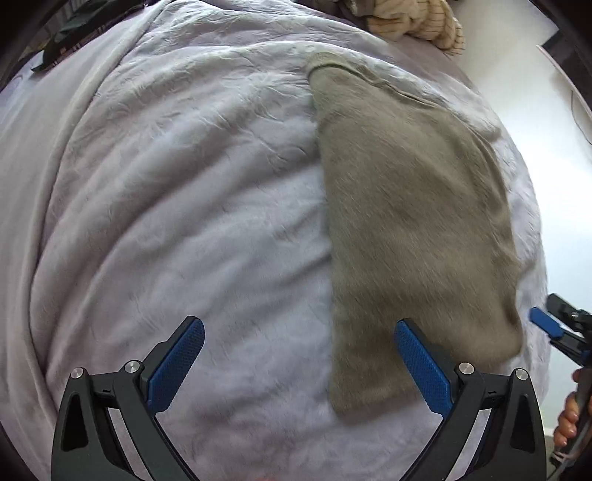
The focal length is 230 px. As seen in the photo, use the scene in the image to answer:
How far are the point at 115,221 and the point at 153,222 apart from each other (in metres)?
0.037

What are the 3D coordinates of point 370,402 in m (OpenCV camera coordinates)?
(0.052, 0.111, 0.136)

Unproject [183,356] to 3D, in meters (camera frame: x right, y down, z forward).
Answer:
(-0.050, 0.045, 0.081)

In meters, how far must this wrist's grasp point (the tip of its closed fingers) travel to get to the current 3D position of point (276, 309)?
0.027

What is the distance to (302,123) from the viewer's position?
181mm

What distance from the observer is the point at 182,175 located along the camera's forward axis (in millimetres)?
154

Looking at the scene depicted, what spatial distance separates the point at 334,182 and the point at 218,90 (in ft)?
0.473

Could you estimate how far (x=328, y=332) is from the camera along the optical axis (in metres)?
0.157

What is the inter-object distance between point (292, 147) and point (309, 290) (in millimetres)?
115

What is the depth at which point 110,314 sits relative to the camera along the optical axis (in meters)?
0.127

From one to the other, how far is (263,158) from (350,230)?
0.297 feet

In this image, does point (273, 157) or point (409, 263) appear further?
point (273, 157)

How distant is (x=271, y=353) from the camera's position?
5.77 inches

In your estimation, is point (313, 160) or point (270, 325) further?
point (313, 160)

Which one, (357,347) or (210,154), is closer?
(357,347)

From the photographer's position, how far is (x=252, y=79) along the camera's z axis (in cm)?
17.3

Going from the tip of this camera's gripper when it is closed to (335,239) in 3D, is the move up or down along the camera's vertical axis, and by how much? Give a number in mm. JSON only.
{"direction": "up", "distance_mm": 43}

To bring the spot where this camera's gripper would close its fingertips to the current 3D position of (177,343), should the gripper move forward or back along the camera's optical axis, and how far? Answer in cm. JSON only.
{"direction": "back", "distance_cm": 5.2}

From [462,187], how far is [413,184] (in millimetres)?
68

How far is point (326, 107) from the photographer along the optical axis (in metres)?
0.161

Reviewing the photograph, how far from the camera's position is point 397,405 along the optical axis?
15.0 centimetres

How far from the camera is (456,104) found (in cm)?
22.3

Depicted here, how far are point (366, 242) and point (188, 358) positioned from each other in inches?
4.63

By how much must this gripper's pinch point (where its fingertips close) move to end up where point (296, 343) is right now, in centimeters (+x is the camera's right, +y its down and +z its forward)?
(-0.2, 3.0, 2.1)

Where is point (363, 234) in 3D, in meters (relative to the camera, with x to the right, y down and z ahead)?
(0.040, -0.011, 0.137)
